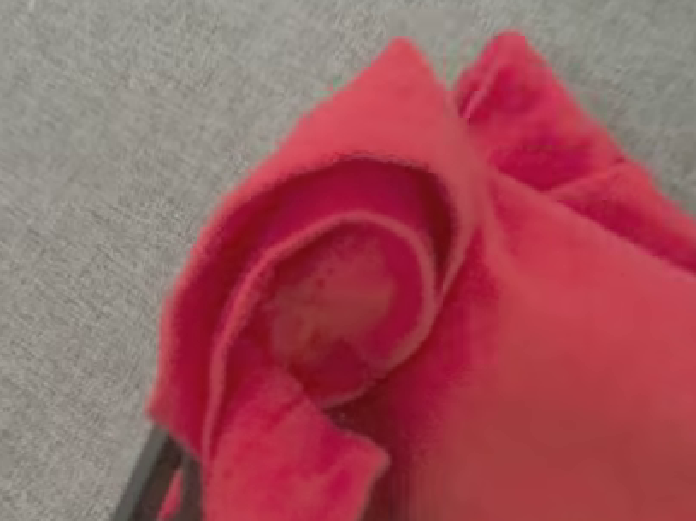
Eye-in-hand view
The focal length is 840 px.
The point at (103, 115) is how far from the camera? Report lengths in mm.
182 millimeters
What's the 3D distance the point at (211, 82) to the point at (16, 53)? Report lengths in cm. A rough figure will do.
5 centimeters
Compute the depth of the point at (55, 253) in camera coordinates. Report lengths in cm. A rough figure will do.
17 centimeters
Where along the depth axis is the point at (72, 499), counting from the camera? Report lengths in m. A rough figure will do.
0.16 meters
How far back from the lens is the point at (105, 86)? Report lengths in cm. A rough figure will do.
18 centimeters
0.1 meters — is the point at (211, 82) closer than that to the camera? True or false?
false
